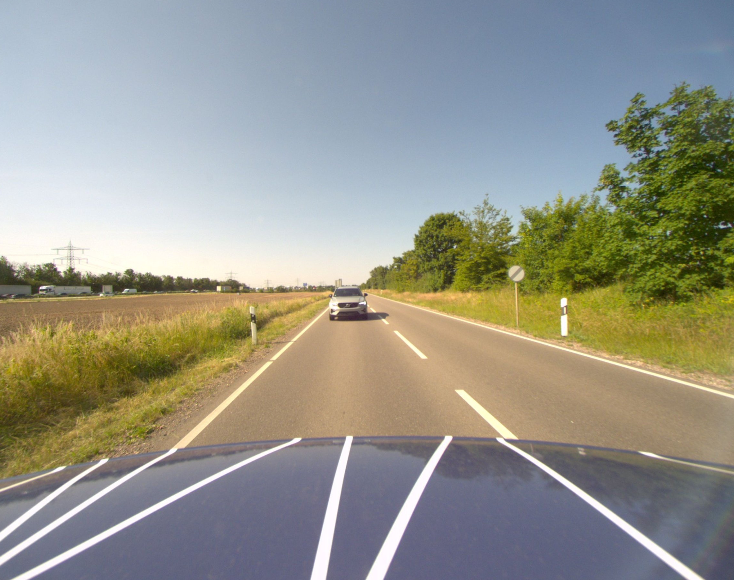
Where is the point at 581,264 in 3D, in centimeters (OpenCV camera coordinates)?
(879, -107, 1271)

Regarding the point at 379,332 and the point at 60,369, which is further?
the point at 379,332

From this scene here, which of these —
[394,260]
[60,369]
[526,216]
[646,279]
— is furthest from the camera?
[394,260]

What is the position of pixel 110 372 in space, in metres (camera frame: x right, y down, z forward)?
(-4.65, 1.49, 5.02)

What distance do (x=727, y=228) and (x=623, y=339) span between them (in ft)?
18.4

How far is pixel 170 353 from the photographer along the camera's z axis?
6.77 metres

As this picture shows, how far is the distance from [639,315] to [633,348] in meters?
3.63

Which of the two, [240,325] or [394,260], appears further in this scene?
[394,260]

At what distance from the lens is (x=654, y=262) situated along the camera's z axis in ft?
29.6

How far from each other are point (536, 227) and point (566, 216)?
1545mm

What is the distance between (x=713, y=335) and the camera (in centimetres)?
692

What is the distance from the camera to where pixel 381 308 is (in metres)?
22.7

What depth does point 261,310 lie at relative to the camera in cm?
1753

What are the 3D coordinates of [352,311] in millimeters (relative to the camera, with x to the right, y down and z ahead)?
(-780, 1057, 14330)

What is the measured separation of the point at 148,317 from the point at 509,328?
21.6 meters

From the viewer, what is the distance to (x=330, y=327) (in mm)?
12501

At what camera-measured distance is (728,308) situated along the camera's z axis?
7719 mm

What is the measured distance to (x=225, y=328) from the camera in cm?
987

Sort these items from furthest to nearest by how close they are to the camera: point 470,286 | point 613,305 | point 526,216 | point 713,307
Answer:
point 470,286 > point 526,216 > point 613,305 > point 713,307

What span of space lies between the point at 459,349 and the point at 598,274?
29.7 ft

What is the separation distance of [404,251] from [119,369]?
1803 inches

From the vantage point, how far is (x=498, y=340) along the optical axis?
29.6 feet
